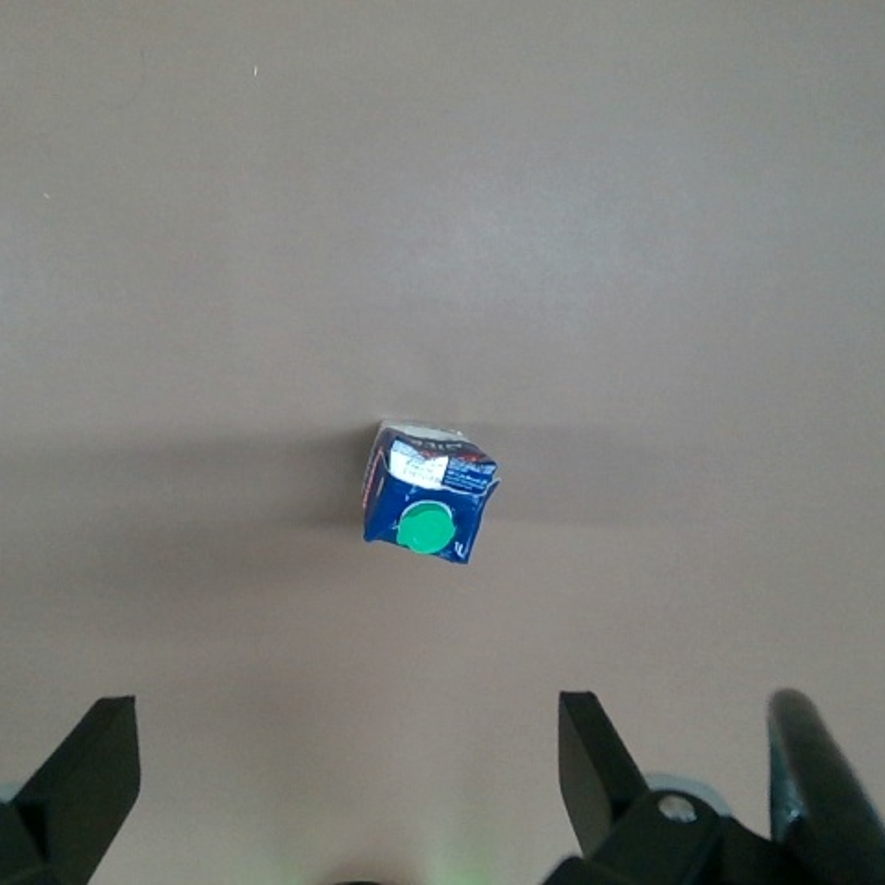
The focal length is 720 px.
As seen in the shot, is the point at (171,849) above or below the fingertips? Below.
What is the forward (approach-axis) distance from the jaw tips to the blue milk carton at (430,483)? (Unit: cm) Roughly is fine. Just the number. 26
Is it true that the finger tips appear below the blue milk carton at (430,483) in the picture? Yes.
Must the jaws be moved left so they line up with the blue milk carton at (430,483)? No.
